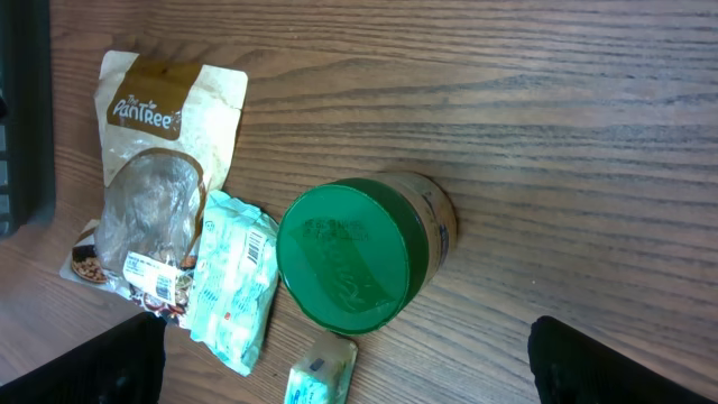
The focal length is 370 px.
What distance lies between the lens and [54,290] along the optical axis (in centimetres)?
46.4

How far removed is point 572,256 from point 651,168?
54mm

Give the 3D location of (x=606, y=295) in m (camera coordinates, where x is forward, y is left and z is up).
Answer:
(0.183, -0.127, -0.048)

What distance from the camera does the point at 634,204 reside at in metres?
0.173

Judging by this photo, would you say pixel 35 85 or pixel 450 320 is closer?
pixel 450 320

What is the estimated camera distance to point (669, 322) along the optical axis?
0.172m

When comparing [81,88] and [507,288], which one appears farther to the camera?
[81,88]

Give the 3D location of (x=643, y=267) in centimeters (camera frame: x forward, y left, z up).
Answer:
(17.4, -13.9, -3.3)

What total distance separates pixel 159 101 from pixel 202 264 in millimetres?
131

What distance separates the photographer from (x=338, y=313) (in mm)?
158

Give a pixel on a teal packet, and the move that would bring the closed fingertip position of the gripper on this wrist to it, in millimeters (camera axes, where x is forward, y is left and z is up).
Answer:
(229, 279), offset (184, 97, -26)

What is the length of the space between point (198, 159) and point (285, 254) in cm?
16.1

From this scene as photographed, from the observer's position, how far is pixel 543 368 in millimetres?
88

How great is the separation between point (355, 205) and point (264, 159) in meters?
0.146

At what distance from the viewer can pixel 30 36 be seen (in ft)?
1.211

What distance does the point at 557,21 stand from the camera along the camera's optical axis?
0.178 metres

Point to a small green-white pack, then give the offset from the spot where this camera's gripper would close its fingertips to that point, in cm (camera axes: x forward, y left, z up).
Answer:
(320,376), offset (12.3, 2.1, -7.1)

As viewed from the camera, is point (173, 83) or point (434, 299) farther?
point (173, 83)

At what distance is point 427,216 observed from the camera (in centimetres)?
16.6

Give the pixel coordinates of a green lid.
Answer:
(353, 257)
